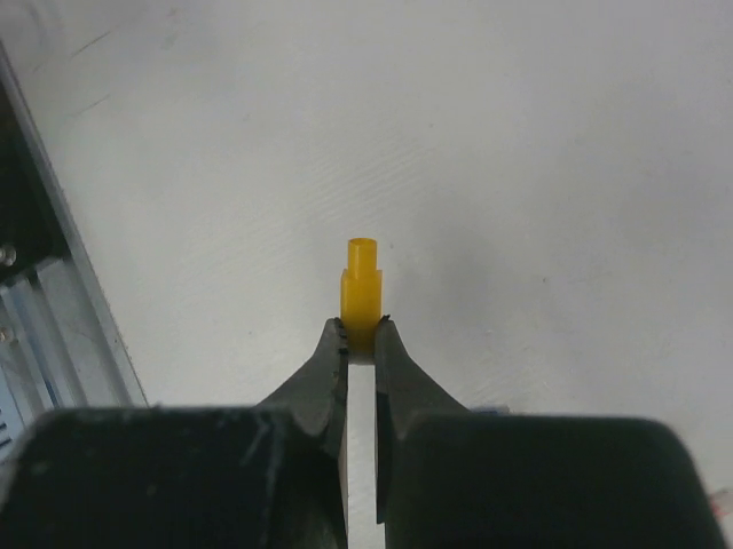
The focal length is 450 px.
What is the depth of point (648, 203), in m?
0.242
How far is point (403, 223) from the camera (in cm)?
26.3
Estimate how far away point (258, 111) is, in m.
0.282
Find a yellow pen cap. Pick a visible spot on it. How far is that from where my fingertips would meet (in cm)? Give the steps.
Where the fingertips would meet: pixel (364, 330), depth ≈ 14.9 cm
Yellow pen cap: pixel (362, 286), depth ≈ 13.8 cm
Ahead = object depth - fingertip depth = 13.8 - 14.9 = -1.1 cm
Right of the fingertips ≈ 0.0 cm
Down from the fingertips ≈ -1.5 cm
Straight-line distance = √(ahead² + right² + down²) = √((-1.1)² + 0.0² + (-1.5)²) = 1.9 cm
